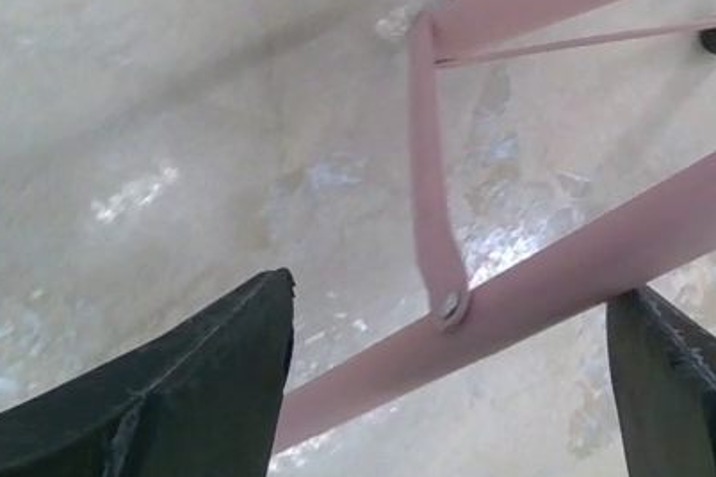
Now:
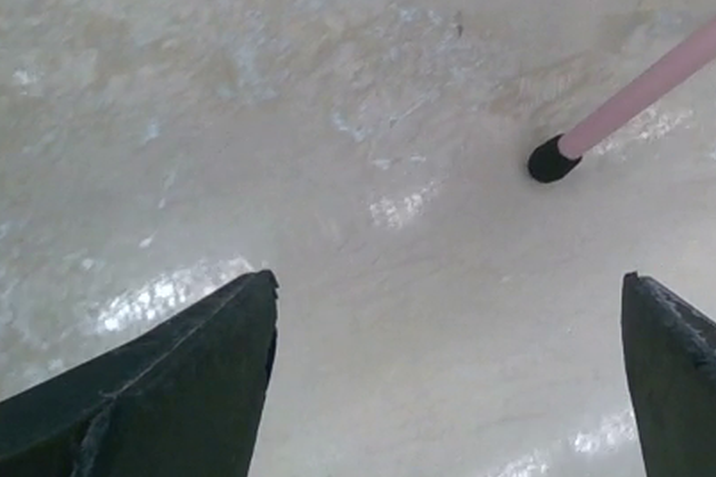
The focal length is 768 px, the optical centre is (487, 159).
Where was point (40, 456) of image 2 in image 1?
on the gripper
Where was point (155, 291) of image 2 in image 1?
out of view
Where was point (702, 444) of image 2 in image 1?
on the gripper
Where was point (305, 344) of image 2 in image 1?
out of view
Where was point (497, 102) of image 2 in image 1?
hidden
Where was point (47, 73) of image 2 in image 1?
out of view
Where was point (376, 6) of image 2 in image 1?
out of view
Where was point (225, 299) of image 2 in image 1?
on the gripper
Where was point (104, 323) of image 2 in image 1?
out of view
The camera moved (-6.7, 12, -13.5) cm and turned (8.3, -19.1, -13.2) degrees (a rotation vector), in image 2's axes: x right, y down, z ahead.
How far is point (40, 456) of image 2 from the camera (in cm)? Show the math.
Match in image 1: it moves with the camera, so can't triangulate
Depth ≈ 6.8 cm
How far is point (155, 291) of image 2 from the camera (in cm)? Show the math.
Match in image 1: out of view, so can't triangulate
Depth ≈ 35.2 cm
